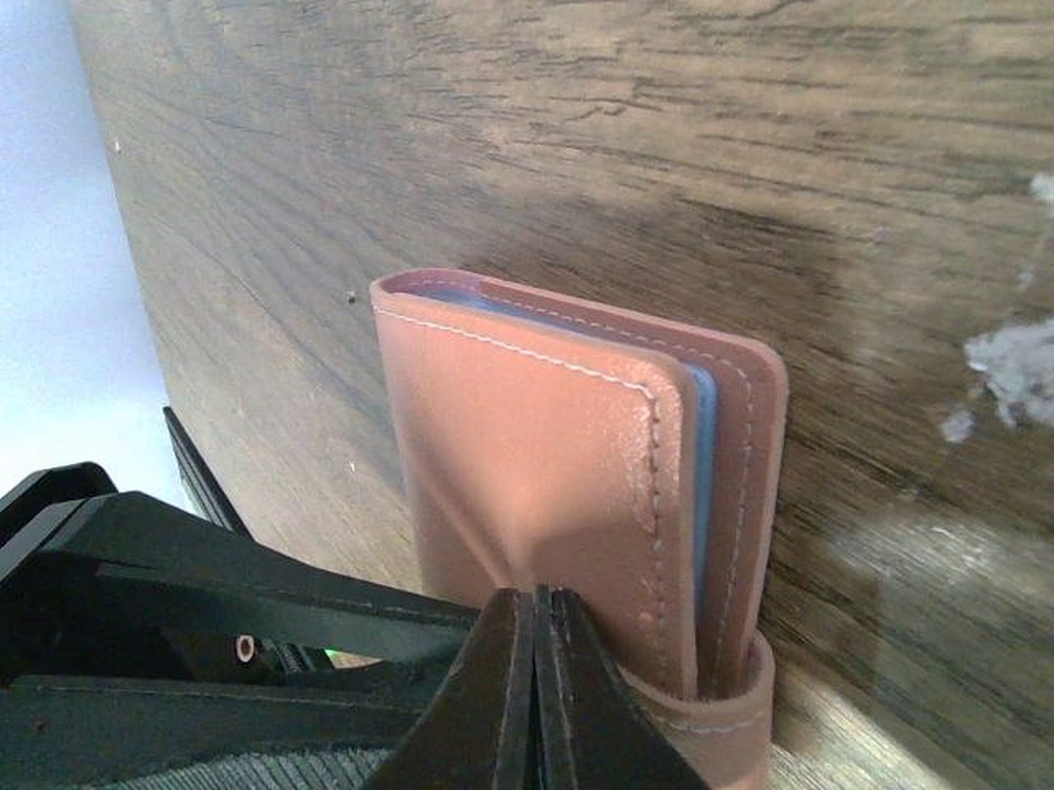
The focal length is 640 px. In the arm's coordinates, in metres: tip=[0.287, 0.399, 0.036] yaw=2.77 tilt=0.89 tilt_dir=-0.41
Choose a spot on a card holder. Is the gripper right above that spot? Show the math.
Card holder: at (547, 412)
Spot straight below the gripper: (635, 568)
Error right in the picture ≈ -0.001 m
Error up in the picture ≈ 0.035 m
Picture right, in the arm's axes = (cos(yaw), sin(yaw)) = (cos(2.77), sin(2.77)) = (-0.932, 0.363)
Picture up, in the arm's axes = (-sin(yaw), cos(yaw)) = (-0.363, -0.932)
Move = error right · picture right + error up · picture up = -0.001 · (-0.932, 0.363) + 0.035 · (-0.363, -0.932) = (-0.012, -0.033) m
New position = tip + move = (0.287, 0.399) + (-0.012, -0.033) = (0.275, 0.366) m
Length of the move = √((-0.012)² + (-0.033)²) = 0.035 m
Lined up (within 0.02 m)? 0.035 ≥ 0.02, so no
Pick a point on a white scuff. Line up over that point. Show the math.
White scuff: at (1012, 357)
Spot straight below the gripper: (635, 568)
Error right in the picture ≈ 0.042 m
Error up in the picture ≈ 0.050 m
Picture right, in the arm's axes = (cos(yaw), sin(yaw)) = (cos(2.77), sin(2.77)) = (-0.932, 0.363)
Picture up, in the arm's axes = (-sin(yaw), cos(yaw)) = (-0.363, -0.932)
Move = error right · picture right + error up · picture up = 0.042 · (-0.932, 0.363) + 0.050 · (-0.363, -0.932) = (-0.057, -0.031) m
New position = tip + move = (0.287, 0.399) + (-0.057, -0.031) = (0.230, 0.368) m
Length of the move = √((-0.057)² + (-0.031)²) = 0.065 m
Lined up already (within 0.02 m)? 0.065 ≥ 0.02, so no
